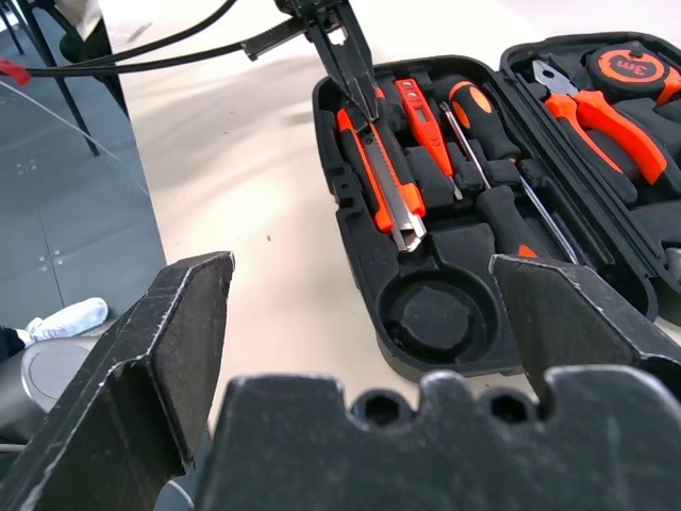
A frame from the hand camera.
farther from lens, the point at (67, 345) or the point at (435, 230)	point at (67, 345)
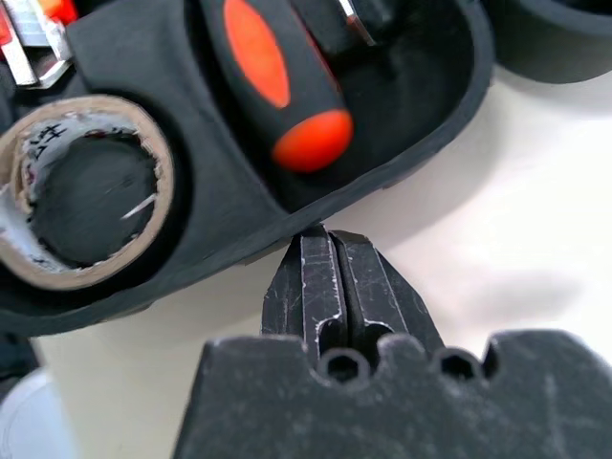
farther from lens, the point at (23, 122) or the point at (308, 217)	point at (23, 122)
